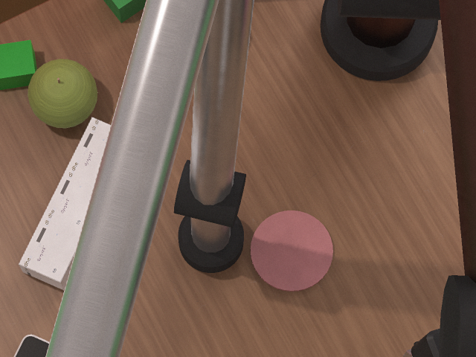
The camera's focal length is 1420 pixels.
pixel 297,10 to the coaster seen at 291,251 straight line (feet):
0.9
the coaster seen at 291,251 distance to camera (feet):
5.0
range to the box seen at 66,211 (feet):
4.9
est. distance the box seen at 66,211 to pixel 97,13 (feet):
0.8
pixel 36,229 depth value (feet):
4.9
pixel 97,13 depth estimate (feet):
5.3
